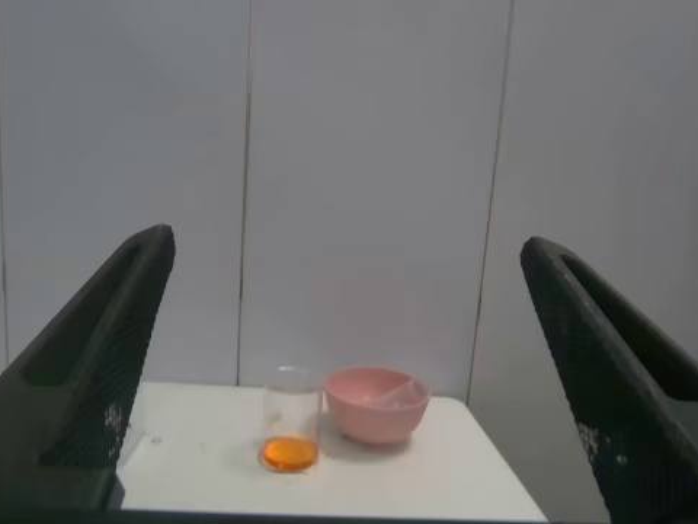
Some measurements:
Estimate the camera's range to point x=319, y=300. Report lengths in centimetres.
79.0 centimetres
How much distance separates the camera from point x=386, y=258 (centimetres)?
78.8 centimetres
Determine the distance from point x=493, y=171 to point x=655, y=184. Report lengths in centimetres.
26.6 centimetres
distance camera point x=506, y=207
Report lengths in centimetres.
79.1 centimetres
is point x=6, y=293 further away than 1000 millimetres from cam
no
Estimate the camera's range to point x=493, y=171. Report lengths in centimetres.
78.0 centimetres
